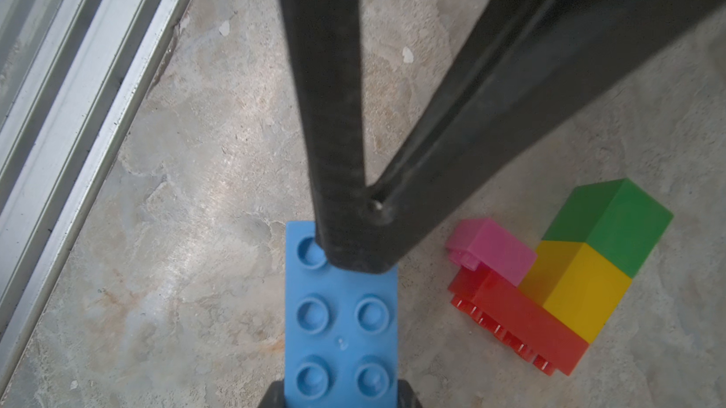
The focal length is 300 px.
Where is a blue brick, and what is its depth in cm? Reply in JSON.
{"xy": [338, 303], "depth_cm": 8.7}
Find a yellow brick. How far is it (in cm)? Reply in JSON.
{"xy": [573, 281], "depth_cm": 14.9}
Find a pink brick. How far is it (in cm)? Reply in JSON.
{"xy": [479, 242], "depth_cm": 15.5}
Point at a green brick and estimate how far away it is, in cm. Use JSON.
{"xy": [611, 216], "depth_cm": 15.0}
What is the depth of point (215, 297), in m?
0.18
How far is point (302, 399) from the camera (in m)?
0.09
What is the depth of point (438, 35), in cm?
18.7
